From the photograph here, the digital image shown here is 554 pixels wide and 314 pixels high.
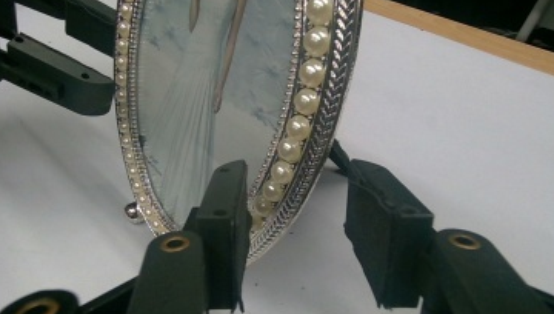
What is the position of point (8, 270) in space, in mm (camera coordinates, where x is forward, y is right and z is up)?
(164, -136, -58)

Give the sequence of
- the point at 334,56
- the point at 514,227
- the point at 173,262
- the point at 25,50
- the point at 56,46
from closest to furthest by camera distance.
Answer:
the point at 173,262 < the point at 334,56 < the point at 25,50 < the point at 514,227 < the point at 56,46

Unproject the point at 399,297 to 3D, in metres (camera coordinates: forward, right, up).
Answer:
(0.076, 0.028, -0.032)

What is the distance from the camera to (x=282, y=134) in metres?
0.101

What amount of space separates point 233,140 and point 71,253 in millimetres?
119

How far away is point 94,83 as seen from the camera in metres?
0.143

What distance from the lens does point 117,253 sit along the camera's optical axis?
0.173 meters

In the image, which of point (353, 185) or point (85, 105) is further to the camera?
point (85, 105)

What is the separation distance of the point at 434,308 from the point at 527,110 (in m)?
0.277

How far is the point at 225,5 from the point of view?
0.395ft

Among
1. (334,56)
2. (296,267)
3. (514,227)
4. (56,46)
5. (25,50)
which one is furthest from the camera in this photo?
(56,46)

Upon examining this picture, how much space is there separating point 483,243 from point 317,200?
0.136m

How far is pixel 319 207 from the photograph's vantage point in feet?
0.651

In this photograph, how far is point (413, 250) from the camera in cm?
7.3

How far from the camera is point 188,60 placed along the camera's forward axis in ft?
0.454

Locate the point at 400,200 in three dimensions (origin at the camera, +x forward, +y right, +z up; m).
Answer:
(0.078, 0.029, -0.010)

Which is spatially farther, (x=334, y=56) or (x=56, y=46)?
(x=56, y=46)

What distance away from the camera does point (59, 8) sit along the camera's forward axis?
0.168 meters

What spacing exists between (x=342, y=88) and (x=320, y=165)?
0.073ft

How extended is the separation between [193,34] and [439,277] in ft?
0.394

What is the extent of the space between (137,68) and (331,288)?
14.3 centimetres

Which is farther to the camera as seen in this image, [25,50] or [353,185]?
[25,50]

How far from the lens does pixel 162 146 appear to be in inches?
6.18
